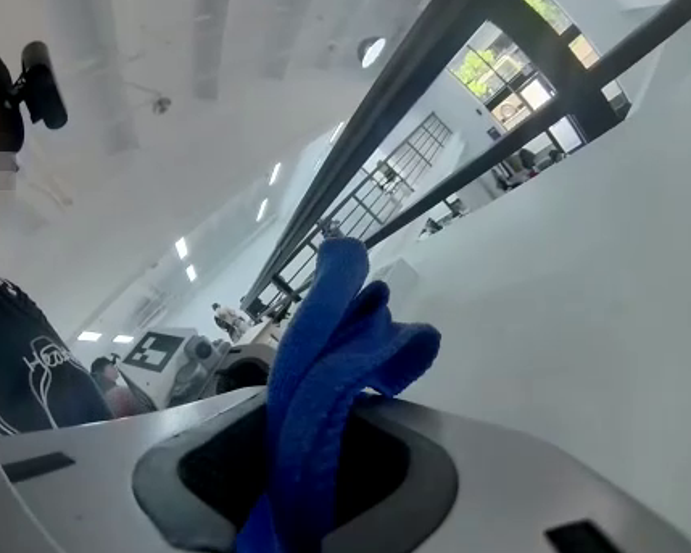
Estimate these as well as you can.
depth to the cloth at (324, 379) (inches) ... 3
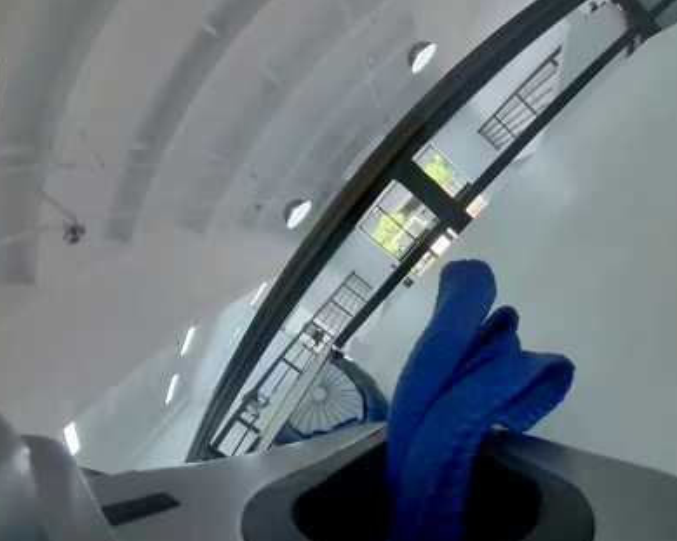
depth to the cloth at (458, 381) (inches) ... 3
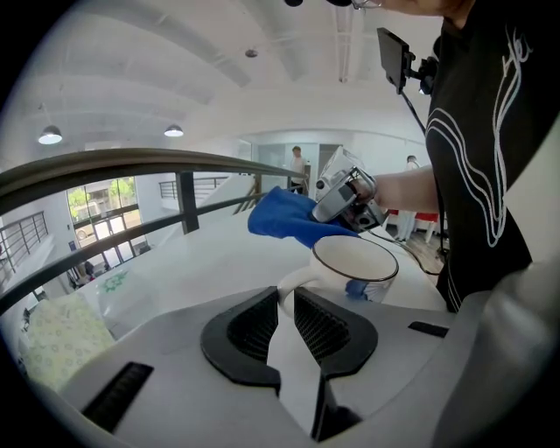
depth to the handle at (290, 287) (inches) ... 4
